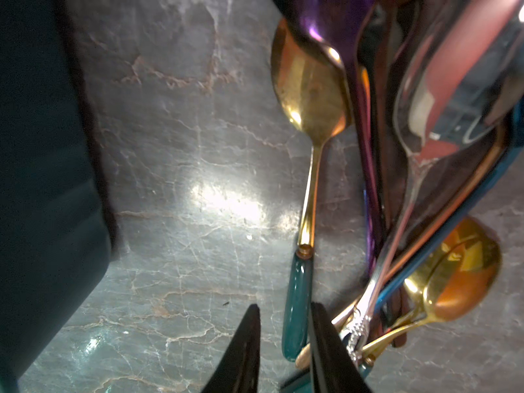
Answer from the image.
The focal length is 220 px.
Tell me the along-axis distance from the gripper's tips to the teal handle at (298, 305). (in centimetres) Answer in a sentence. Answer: Looking down the gripper's axis, the fingertips are behind the teal handle at (298, 305) by 2.2 cm.
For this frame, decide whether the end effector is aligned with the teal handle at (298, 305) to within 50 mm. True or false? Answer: true
